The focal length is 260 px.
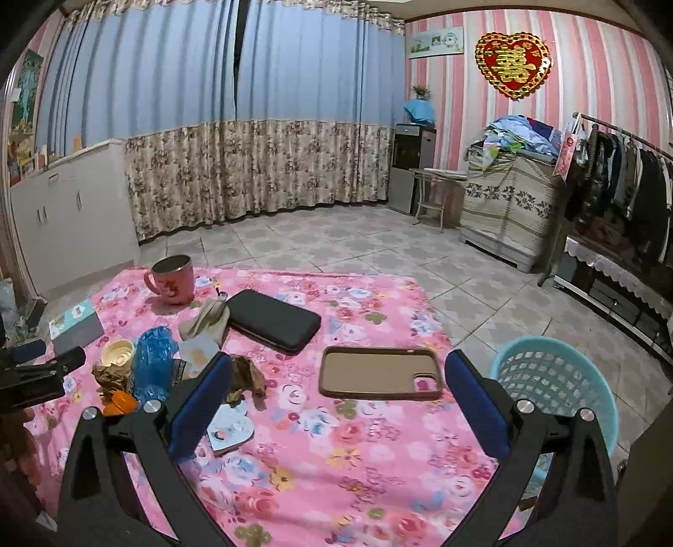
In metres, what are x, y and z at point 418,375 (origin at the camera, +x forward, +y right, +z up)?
(0.294, 0.099, -0.122)

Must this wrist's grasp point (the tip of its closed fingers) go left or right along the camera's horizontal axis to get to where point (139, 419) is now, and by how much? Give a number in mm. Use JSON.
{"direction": "left", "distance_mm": 59}

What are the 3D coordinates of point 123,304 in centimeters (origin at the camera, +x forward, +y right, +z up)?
(37.3, -41.6, -5.5)

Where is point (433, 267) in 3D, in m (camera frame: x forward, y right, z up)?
(1.629, 0.626, 0.059)

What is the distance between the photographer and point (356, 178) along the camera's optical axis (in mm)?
2747

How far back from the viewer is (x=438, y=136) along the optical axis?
2.405 m

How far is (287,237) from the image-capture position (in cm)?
198.3

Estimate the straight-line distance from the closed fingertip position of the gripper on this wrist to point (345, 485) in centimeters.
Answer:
15.0

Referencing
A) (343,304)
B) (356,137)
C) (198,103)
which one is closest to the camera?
(343,304)

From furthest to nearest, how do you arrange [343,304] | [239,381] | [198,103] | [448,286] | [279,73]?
[279,73]
[198,103]
[448,286]
[343,304]
[239,381]

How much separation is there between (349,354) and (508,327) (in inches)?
45.26

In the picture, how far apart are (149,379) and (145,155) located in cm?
224.2

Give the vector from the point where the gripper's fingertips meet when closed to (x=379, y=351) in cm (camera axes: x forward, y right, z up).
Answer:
(19.6, 5.3, -6.1)

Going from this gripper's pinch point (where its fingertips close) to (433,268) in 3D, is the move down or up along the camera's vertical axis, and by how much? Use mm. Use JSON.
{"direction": "up", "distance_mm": 90}

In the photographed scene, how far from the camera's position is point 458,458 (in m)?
0.191

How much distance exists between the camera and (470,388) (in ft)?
0.256

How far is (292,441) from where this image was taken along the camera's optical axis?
21.4cm

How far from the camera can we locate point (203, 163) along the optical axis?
6.114 ft

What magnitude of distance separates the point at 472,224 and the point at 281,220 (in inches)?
66.75

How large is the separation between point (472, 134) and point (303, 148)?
171.9 cm

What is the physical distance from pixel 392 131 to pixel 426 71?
913mm

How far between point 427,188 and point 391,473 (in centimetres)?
271.0

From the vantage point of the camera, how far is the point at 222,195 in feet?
6.867

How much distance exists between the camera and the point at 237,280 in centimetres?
46.8

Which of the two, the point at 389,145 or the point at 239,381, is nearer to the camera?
the point at 239,381

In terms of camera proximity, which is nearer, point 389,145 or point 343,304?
point 343,304

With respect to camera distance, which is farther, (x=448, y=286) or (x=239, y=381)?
(x=448, y=286)
